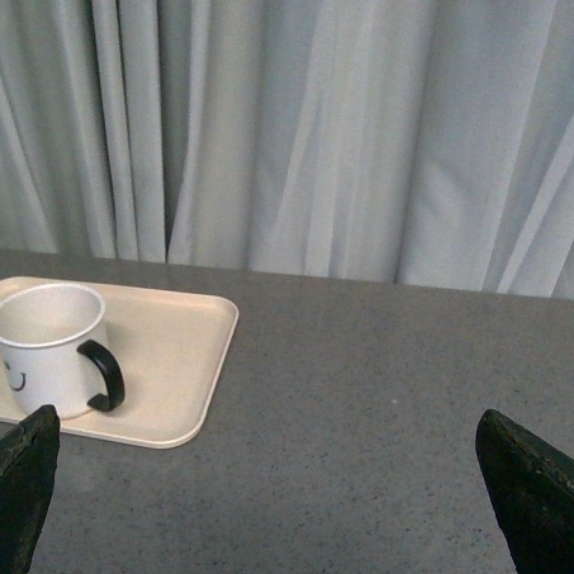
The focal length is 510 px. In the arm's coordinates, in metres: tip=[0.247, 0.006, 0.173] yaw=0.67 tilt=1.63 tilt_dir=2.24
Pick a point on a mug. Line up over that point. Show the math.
Mug: at (47, 328)
Spot straight below the gripper: below the picture
Error right in the picture ≈ -0.173 m
Error up in the picture ≈ 0.317 m
Picture right, in the arm's axes = (cos(yaw), sin(yaw)) = (cos(0.67), sin(0.67)) = (0.784, 0.621)
Picture up, in the arm's axes = (-sin(yaw), cos(yaw)) = (-0.621, 0.784)
Move = error right × picture right + error up × picture up = -0.173 × (0.784, 0.621) + 0.317 × (-0.621, 0.784) = (-0.332, 0.141) m
Target = tip + move = (0.247, 0.006) + (-0.332, 0.141) = (-0.085, 0.147) m
Length of the move = √((-0.332)² + 0.141²) = 0.361 m
Lined up before the move (within 0.02 m)? 0.361 ≥ 0.02, so no
